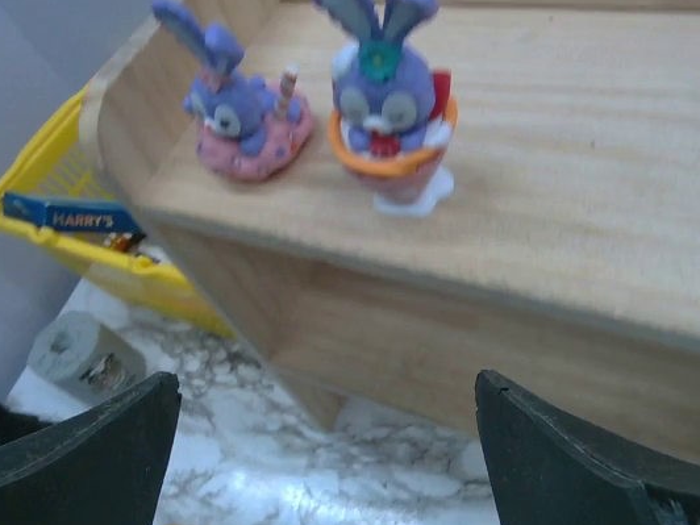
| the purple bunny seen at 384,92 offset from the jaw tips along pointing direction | 3.6 inches |
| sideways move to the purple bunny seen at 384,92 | right by 0.8 inches |
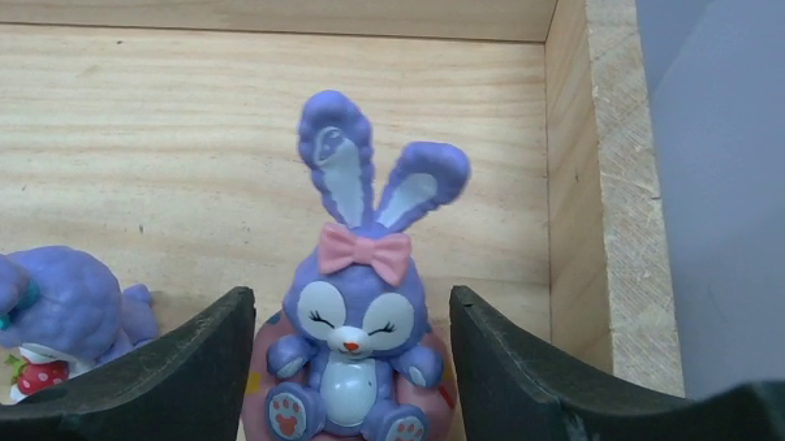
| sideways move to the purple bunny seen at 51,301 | left by 2.9 inches |
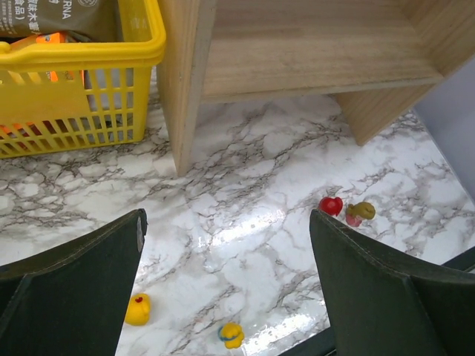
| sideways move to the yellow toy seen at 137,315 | left by 4.8 inches |
